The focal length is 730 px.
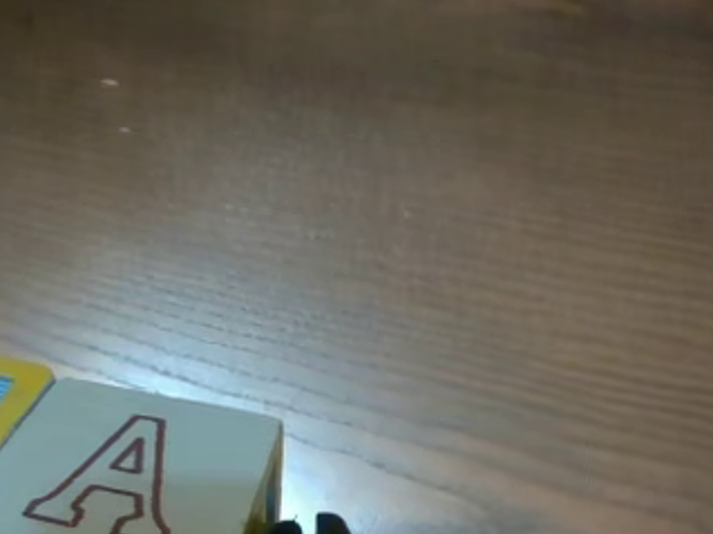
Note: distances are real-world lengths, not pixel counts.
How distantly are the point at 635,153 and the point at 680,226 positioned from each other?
3.0cm

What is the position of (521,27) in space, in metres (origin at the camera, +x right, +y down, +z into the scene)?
(0.056, -0.081, 0.259)

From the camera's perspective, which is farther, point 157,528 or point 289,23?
point 289,23

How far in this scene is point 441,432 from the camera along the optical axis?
268 millimetres

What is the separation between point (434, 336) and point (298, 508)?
3.30 inches

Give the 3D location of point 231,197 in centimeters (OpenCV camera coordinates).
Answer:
(-4.6, -2.5, 26.4)

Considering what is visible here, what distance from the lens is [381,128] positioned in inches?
10.32

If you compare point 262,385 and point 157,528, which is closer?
point 157,528

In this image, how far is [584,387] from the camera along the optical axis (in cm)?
26.6

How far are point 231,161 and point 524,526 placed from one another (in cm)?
17.2

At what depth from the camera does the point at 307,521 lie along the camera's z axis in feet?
0.891

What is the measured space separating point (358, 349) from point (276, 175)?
70 mm

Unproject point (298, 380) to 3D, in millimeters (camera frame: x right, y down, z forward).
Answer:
(-22, 43, 268)

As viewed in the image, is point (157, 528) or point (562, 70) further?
point (562, 70)

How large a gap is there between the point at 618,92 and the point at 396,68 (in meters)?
0.076

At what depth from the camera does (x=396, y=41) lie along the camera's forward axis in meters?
0.260

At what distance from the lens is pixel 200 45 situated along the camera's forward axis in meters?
0.262

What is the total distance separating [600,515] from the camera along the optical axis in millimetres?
269

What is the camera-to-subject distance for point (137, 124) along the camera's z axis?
26.4 cm

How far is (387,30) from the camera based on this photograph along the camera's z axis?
0.854 ft

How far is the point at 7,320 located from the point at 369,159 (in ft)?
0.496
